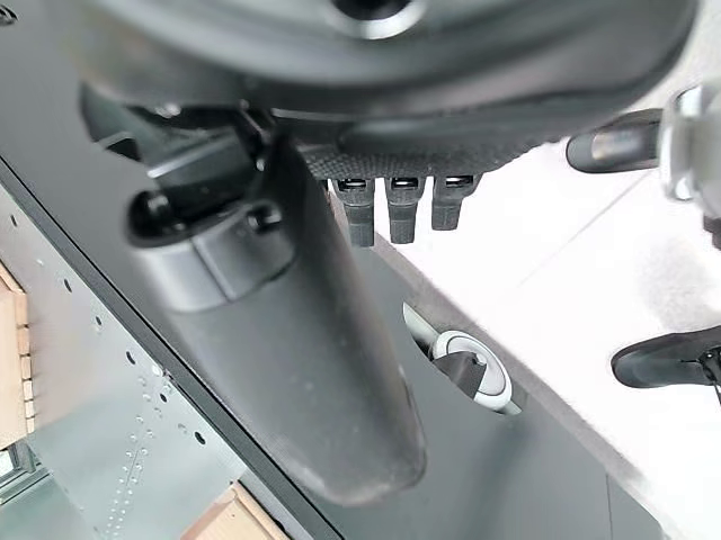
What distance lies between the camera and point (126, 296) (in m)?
0.324

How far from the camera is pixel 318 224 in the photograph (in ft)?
0.210

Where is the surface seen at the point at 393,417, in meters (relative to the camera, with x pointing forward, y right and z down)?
(0.088, 0.009, 0.036)

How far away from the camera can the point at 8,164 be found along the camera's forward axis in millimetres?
362

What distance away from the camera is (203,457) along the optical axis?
0.275m

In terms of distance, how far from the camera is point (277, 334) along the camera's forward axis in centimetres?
6.1

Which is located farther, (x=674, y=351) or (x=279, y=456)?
(x=674, y=351)

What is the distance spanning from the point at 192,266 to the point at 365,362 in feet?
0.139

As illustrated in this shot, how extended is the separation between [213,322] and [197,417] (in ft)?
0.859

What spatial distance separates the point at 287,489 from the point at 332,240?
27.7 centimetres

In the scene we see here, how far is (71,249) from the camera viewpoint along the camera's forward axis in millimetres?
332

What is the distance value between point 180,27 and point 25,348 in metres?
0.481

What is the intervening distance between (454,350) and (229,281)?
56.6 centimetres

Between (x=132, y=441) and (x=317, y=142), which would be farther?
(x=132, y=441)

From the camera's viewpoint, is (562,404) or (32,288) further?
(562,404)

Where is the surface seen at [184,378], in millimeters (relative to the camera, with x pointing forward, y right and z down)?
(295, -152, 88)

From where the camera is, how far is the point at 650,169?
420mm

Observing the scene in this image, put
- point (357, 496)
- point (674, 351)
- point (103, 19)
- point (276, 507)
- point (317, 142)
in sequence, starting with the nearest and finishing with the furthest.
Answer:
1. point (103, 19)
2. point (317, 142)
3. point (357, 496)
4. point (276, 507)
5. point (674, 351)

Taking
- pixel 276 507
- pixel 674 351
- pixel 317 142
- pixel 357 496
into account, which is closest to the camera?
pixel 317 142

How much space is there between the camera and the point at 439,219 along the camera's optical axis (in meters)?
0.201

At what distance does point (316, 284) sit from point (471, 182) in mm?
107

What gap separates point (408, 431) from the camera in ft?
0.310

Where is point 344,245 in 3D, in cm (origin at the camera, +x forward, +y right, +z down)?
(7.2, -0.3, -0.7)
